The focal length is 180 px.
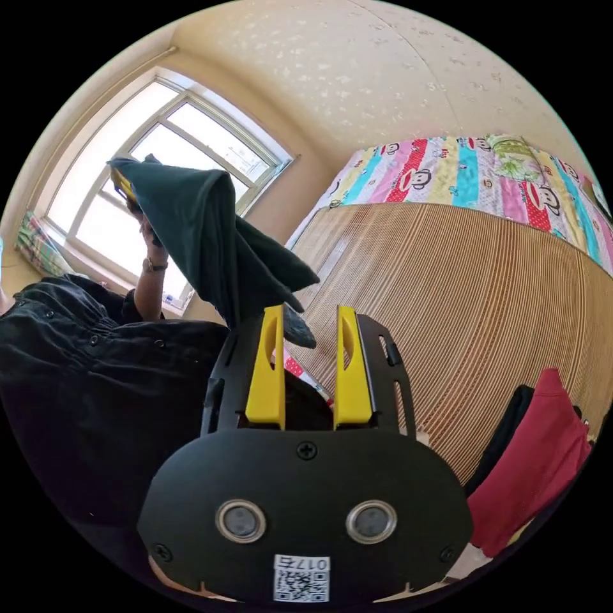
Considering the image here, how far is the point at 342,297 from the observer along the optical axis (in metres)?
0.694

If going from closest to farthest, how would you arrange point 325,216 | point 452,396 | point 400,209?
point 452,396 → point 400,209 → point 325,216

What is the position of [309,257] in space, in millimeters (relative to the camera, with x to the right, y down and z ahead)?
(12, -293, 964)

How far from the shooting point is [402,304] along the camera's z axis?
527mm

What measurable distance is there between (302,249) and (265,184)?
1054 millimetres

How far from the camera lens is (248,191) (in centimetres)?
149.1

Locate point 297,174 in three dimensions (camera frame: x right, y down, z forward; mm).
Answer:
(-98, -1338, 1465)

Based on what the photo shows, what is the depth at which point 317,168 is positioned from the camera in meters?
1.520

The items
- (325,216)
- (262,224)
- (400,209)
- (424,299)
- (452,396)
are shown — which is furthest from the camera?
(262,224)

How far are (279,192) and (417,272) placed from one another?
4.905 feet

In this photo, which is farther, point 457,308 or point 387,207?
point 387,207

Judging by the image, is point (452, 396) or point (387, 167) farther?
point (387, 167)

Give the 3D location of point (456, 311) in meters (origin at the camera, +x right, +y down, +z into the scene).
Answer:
(0.429, 0.003, 0.407)

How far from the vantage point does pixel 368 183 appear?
933 mm

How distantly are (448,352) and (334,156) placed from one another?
6.457 feet

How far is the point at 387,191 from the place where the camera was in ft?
2.603

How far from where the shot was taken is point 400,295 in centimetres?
54.4

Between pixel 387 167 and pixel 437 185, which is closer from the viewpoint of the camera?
pixel 437 185

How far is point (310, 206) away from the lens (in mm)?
1667

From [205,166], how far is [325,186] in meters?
1.227

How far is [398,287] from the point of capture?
0.558 meters

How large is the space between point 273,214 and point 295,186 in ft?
1.204

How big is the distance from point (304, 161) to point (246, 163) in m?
0.591
